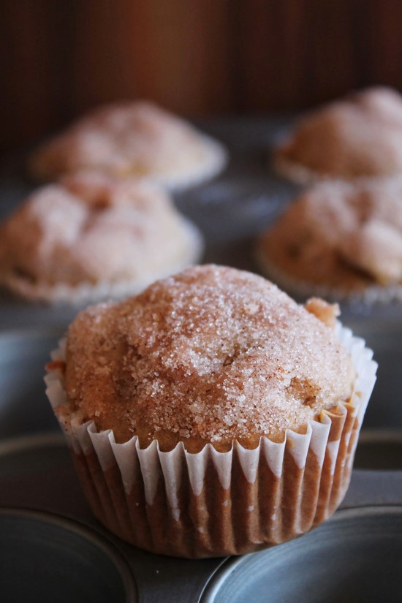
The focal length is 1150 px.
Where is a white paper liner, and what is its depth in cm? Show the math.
Pixel: (226, 466)
Opposite edges: (95, 484), (352, 454)
Span in pixels = sqrt((352 - 95)^2 + (484 - 454)^2) = 259 px
Actual span: about 5.6 cm
Depth = focal length * actual span / span in pixels = 1150 * 5.6 / 259 = 24.9 cm
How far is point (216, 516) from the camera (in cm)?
24.6
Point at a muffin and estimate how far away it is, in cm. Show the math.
Pixel: (210, 411)
Opposite edges: (55, 408), (362, 414)
Span in pixels = sqrt((362 - 55)^2 + (414 - 408)^2) = 307 px
Actual span: about 6.7 cm
Depth = focal length * actual span / span in pixels = 1150 * 6.7 / 307 = 25.1 cm
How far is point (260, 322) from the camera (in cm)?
25.1
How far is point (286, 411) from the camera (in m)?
0.24
